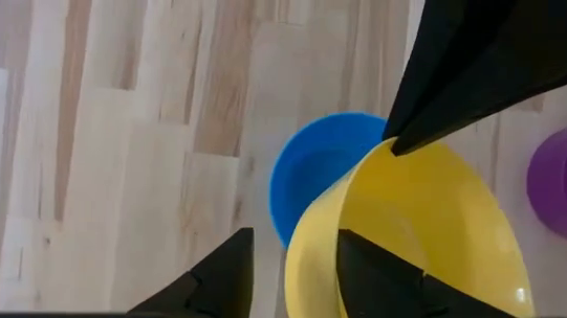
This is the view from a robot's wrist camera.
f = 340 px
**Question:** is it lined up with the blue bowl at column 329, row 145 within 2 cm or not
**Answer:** Nope.

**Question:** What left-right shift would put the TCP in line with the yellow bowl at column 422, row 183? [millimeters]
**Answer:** I'd say 68 mm right.

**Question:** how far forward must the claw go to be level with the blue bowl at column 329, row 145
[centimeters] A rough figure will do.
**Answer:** It's 18 cm.

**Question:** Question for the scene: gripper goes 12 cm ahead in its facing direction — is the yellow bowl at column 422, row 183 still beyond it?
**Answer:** Nope.

